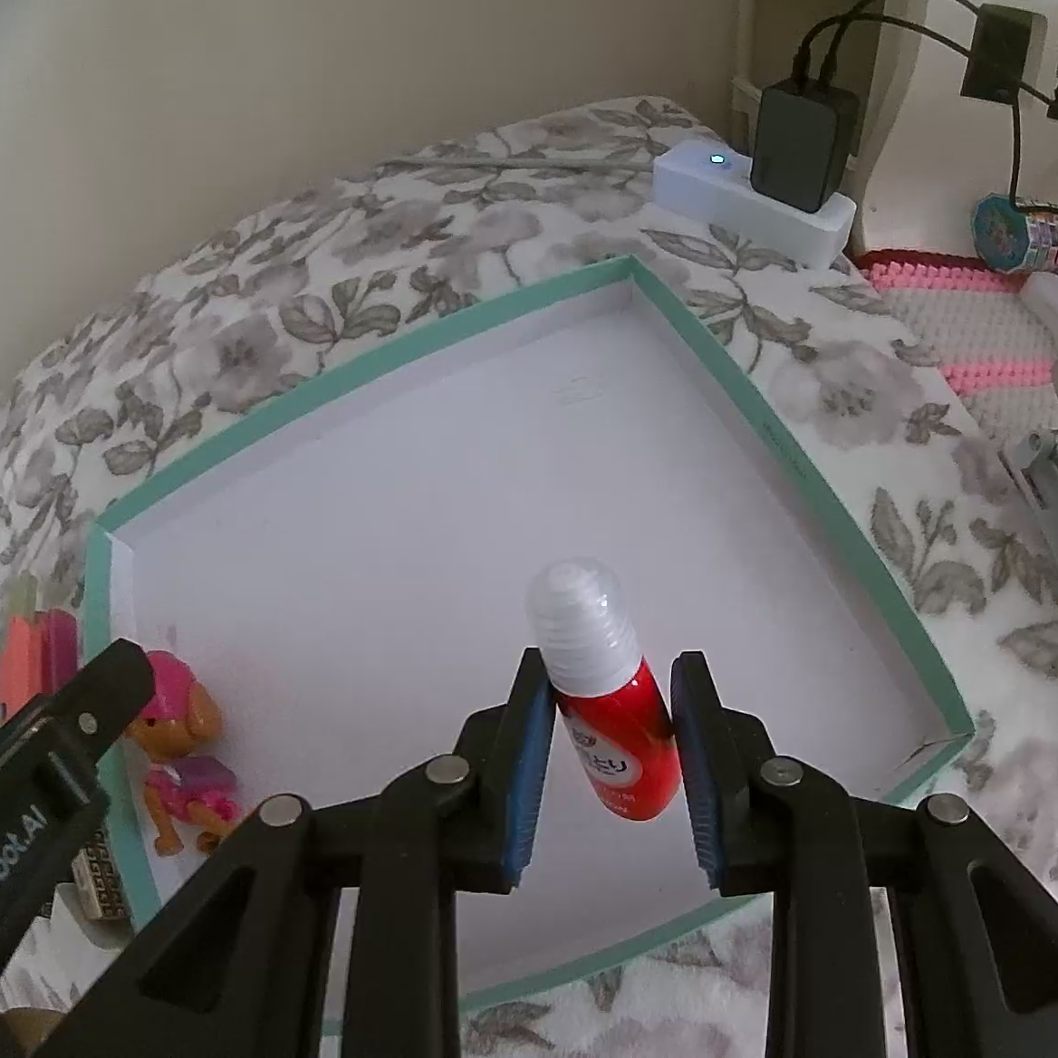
The white ribbed cap @ (584, 634): how long in centimeters? -> Roughly 2.6 cm.
The white ribbed cap @ (584, 634) width in centimeters? -> Roughly 1.7 cm.
What is the distance between the camera and the white ribbed cap @ (584, 634) in centimeters? -> Roughly 9.6 cm.
